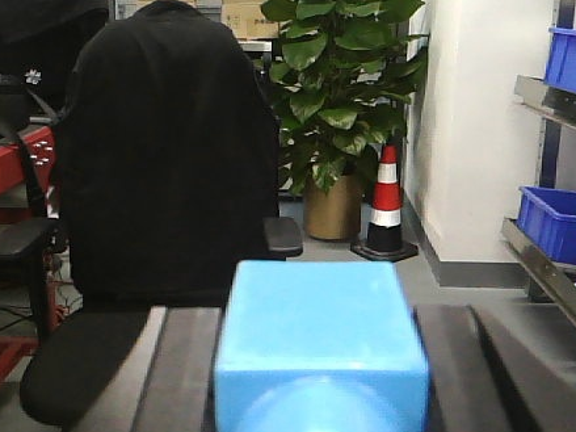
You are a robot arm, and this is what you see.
**How far is the surface at column 206, row 244 beyond the light blue block at column 322, row 409 as seen from the camera?**
about 1.64 m

**How far does the camera sit from the potted plant at column 335, row 42?**
about 2.86 m

**How far is the surface at column 295, row 51 from me, looking through this camera?**
about 2.79 m

**Please tell me the depth of the surface at column 558, row 334 as seen from the camera.**
about 2.34 m

**From this vantage point, how far off is the surface at column 336, row 51?**
about 2.89 m

**Find the distance between the surface at column 324, row 318 and the camera.**
about 0.10 m

**Of the two, the surface at column 495, row 172 and the surface at column 116, row 250, which one is farther back?**
the surface at column 495, row 172

**What is the distance between the surface at column 495, row 172 and the surface at column 558, row 334, measured point to point?**
about 0.66 m

